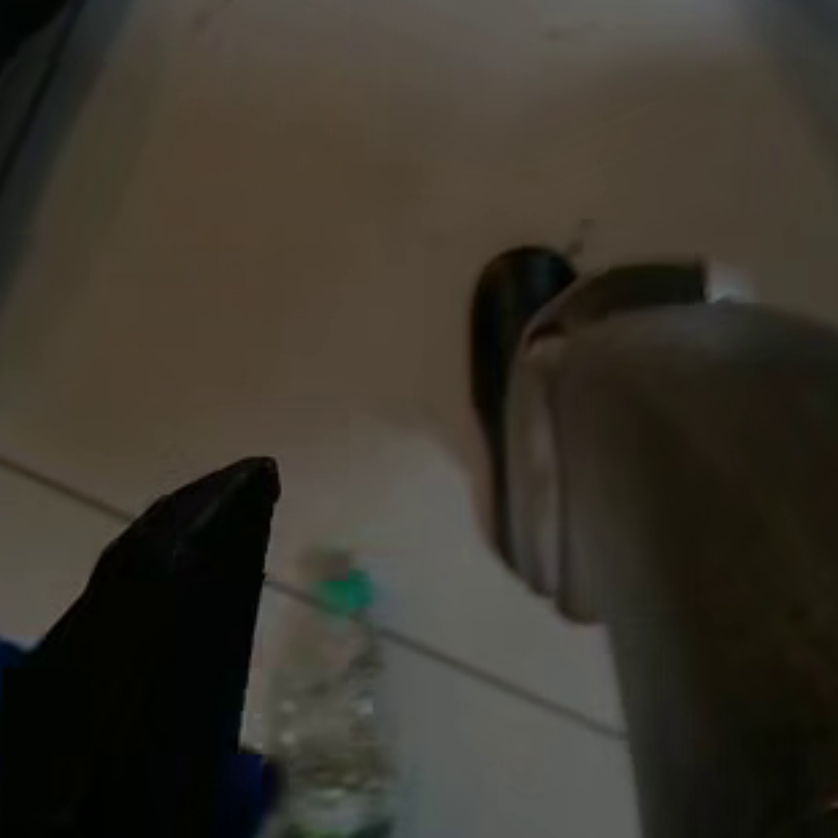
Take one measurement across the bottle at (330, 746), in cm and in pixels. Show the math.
Actual size ≈ 5.8 cm
Opposite edges: (276, 751), (381, 742)
Size in pixels = √((381 - 276)² + (751 - 742)²) = 105 px
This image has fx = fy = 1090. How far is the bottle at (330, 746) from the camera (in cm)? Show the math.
Distance from the camera = focal length · actual size / size in pixels = 1090 · 5.8 / 105 = 60.2 cm
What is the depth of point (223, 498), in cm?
9.6
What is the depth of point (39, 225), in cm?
57.2
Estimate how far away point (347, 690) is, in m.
0.594
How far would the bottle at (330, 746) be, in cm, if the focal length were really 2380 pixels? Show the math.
Distance from the camera = focal length · actual size / size in pixels = 2380 · 5.8 / 105 = 131.5 cm
